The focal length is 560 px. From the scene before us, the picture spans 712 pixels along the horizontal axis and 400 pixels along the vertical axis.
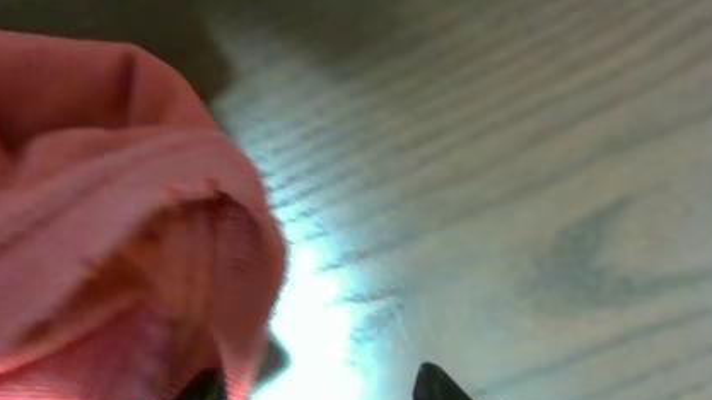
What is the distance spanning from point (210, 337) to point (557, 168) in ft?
0.37

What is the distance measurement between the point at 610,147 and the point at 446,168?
52 millimetres

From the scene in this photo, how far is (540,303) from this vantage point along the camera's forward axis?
0.618ft

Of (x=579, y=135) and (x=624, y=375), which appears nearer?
(x=579, y=135)

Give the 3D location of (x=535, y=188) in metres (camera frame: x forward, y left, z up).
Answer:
(0.173, -0.054, 0.003)

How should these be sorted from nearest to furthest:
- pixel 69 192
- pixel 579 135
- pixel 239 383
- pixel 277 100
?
1. pixel 69 192
2. pixel 239 383
3. pixel 277 100
4. pixel 579 135

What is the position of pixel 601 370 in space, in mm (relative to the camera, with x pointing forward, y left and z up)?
(205, -89, -62)

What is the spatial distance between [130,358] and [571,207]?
0.14m

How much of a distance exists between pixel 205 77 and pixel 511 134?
0.09 metres

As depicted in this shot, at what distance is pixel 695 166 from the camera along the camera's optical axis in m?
0.18

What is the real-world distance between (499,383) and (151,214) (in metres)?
0.14

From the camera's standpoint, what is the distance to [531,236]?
0.586 feet

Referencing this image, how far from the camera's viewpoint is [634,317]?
200 millimetres

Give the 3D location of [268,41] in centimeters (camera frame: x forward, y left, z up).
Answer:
(14.1, 2.2, 4.0)

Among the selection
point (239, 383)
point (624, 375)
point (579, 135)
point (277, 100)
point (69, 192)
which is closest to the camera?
point (69, 192)

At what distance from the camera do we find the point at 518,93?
161 mm

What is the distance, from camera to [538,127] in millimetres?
166

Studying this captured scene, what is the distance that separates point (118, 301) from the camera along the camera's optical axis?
0.361 feet

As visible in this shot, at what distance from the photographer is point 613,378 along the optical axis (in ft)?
0.68

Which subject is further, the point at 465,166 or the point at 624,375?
the point at 624,375

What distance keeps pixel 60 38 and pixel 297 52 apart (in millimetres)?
57

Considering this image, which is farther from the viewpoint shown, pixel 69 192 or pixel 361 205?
pixel 361 205

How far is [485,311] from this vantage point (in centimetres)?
18.5
